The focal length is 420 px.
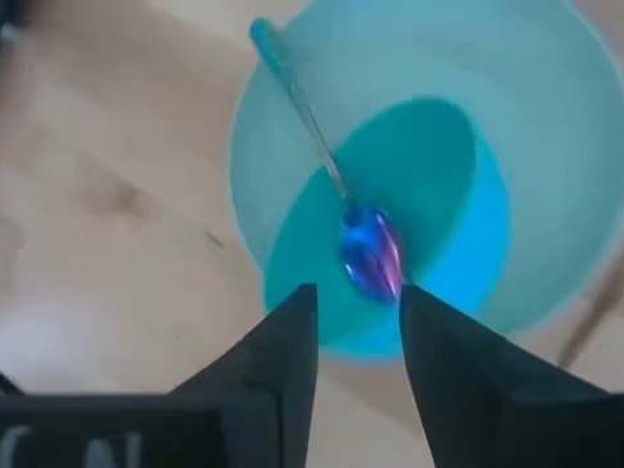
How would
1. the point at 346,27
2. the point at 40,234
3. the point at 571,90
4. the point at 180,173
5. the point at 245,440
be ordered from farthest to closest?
1. the point at 40,234
2. the point at 180,173
3. the point at 346,27
4. the point at 571,90
5. the point at 245,440

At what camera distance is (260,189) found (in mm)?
325

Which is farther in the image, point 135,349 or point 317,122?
point 135,349

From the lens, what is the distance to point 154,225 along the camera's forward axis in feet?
1.198

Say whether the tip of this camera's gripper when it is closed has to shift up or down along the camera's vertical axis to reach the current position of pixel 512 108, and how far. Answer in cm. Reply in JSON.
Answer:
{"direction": "up", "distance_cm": 10.0}

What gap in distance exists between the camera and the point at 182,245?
1.168 ft

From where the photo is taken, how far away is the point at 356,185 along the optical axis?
29.2 cm

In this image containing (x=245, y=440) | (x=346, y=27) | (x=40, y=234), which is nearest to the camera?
(x=245, y=440)

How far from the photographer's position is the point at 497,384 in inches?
2.36

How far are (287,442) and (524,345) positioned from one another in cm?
25.7

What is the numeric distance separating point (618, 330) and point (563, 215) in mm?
80

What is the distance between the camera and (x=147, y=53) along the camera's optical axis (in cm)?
36.2

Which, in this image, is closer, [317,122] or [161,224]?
[317,122]

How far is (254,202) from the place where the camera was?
32.5 cm

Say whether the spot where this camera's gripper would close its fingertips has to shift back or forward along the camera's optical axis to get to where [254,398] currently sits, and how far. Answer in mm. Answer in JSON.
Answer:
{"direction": "back", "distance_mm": 61}

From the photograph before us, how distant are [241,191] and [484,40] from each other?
20.0cm

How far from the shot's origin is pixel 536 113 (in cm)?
26.0

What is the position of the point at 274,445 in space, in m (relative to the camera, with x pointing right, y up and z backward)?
(-0.005, -0.028, -0.056)

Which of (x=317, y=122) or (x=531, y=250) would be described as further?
(x=317, y=122)

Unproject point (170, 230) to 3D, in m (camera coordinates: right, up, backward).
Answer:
(-0.119, 0.003, -0.359)

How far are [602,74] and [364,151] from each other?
14.8 centimetres

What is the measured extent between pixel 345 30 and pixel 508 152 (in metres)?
0.143

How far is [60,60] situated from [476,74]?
14.37 inches

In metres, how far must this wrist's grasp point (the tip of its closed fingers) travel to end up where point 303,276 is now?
0.181

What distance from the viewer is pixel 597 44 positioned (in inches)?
9.26

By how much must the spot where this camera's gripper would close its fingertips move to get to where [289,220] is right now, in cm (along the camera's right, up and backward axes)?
(-3.1, 2.9, -19.6)

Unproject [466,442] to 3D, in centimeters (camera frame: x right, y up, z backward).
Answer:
(2.7, -3.7, -7.2)
